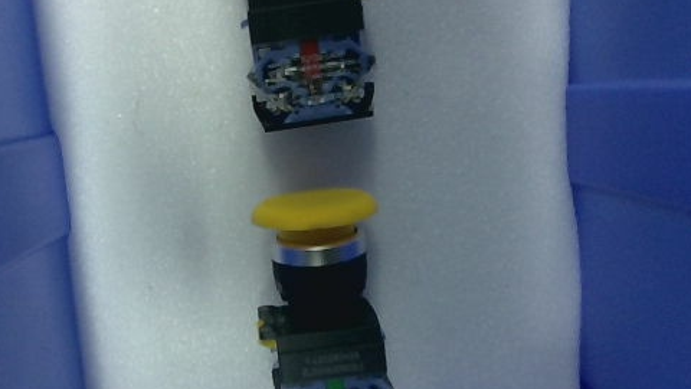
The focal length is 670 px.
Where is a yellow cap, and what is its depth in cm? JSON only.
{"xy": [311, 211], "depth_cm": 17.4}
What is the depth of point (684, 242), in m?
0.171
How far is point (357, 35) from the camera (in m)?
0.166
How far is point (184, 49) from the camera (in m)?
0.203
